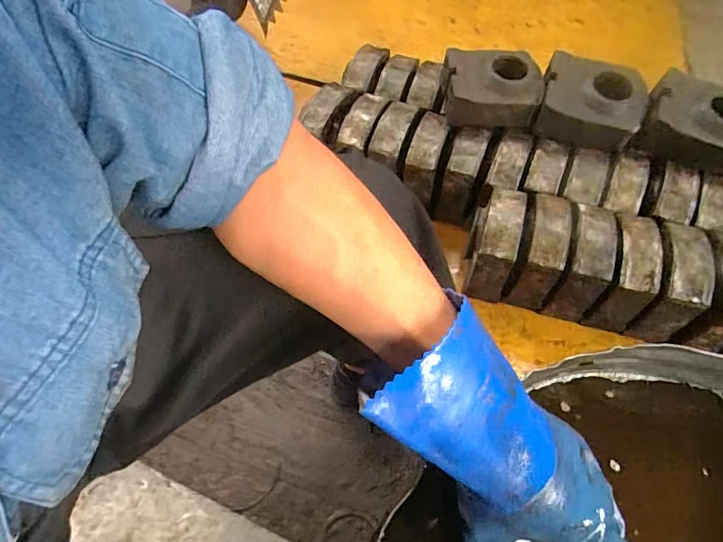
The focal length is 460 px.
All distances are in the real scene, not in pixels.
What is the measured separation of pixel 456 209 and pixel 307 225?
2.487ft

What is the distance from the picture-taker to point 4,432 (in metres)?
0.198

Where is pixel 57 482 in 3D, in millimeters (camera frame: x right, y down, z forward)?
(-143, 99, 215)

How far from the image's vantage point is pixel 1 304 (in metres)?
0.186

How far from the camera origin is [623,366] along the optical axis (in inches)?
19.38

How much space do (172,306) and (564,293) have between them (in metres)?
0.701

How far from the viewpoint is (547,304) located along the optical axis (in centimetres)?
88.7

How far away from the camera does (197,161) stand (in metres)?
0.252

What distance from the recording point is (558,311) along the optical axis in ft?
2.952

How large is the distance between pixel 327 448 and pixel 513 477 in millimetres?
549

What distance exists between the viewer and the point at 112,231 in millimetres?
233

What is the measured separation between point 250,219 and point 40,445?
15.7 cm

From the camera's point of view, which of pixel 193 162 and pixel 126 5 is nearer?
pixel 126 5

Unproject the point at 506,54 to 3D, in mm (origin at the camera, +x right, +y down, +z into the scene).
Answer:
(300, -445, 945)

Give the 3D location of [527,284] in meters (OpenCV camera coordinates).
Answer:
(0.309, 0.025, 0.852)

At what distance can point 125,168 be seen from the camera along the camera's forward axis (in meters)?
0.221

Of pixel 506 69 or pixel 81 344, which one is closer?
pixel 81 344

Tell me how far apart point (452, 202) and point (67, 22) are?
2.817 feet

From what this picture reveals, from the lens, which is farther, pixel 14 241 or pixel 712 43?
pixel 712 43

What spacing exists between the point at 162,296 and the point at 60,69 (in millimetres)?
214

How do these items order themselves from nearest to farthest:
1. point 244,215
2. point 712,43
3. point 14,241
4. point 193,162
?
1. point 14,241
2. point 193,162
3. point 244,215
4. point 712,43

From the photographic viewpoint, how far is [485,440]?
0.885ft

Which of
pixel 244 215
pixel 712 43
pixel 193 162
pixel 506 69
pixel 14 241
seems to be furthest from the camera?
pixel 712 43
